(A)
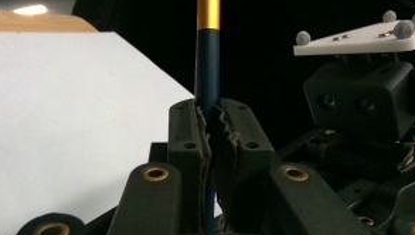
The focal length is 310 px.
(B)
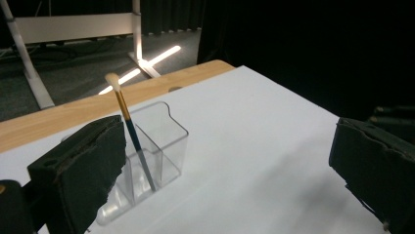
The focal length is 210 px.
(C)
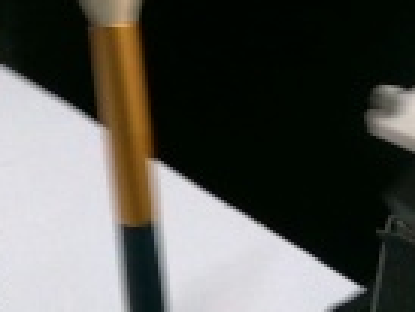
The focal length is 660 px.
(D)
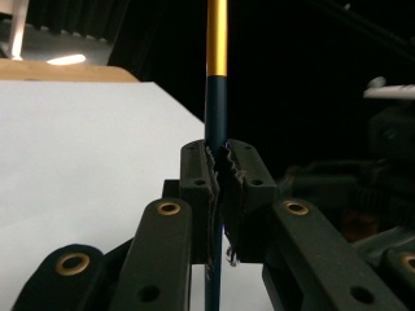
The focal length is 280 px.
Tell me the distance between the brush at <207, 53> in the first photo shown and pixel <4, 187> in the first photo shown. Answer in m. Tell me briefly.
It comes to 0.216 m.
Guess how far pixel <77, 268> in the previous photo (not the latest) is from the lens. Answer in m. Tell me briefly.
About 0.397 m from the camera.
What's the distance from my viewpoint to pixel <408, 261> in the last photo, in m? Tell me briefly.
Its depth is about 0.060 m.
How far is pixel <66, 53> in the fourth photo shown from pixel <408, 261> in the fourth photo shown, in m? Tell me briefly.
I get 2.225 m.
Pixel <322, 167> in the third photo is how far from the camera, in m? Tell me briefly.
Pixel <322, 167> in the third photo sits about 1.149 m away.
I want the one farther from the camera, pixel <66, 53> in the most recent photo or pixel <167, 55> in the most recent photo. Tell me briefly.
That would be pixel <66, 53> in the most recent photo.
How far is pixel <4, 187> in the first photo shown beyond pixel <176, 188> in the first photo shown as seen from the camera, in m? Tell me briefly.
Looks like 0.160 m.
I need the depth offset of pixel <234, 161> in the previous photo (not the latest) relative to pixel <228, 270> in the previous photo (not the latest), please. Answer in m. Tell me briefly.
0.777 m, approximately.
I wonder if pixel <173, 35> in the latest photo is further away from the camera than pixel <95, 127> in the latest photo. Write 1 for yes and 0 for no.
1
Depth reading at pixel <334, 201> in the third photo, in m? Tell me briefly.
Maybe 1.150 m.
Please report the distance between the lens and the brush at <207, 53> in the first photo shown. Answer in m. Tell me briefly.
Looks like 0.105 m.
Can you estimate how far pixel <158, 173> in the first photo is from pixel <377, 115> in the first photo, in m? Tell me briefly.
Just about 0.125 m.
